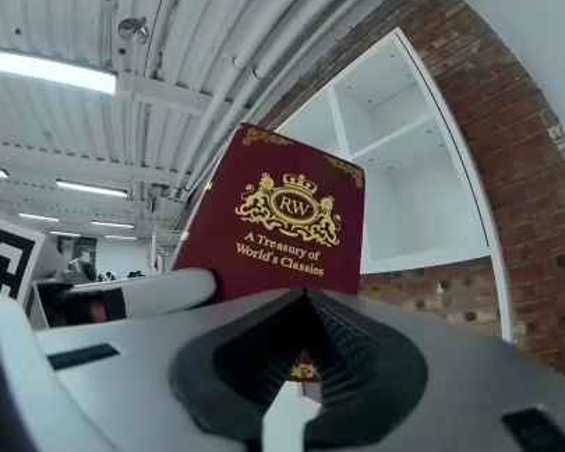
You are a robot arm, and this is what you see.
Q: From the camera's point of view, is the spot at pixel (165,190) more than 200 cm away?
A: Yes.
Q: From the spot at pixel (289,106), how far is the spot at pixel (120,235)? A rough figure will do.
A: 480 cm.
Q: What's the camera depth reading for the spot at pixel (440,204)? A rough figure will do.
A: 55 cm.
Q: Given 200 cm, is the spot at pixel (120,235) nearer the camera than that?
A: No.
